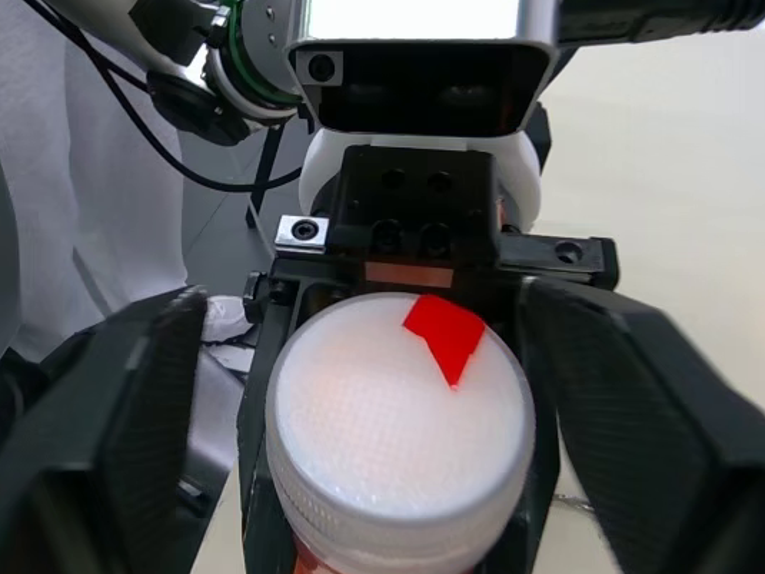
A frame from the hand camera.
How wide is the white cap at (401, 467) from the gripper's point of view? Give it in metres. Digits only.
0.036

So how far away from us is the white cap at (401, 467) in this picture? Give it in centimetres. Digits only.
7.2

